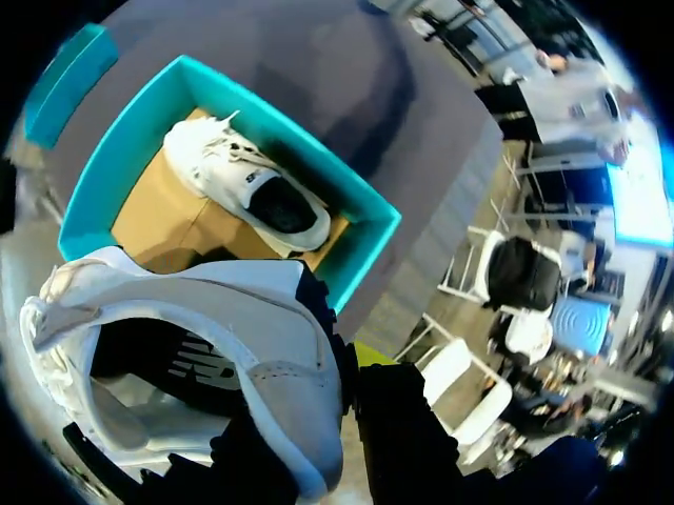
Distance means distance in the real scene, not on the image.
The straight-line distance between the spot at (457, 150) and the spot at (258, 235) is 49.8cm.
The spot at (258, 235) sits 32.9cm from the camera.
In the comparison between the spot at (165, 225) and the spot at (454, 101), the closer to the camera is the spot at (165, 225).
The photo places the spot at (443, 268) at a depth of 46.1cm.
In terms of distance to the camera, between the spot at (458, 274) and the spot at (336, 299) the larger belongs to the spot at (458, 274).
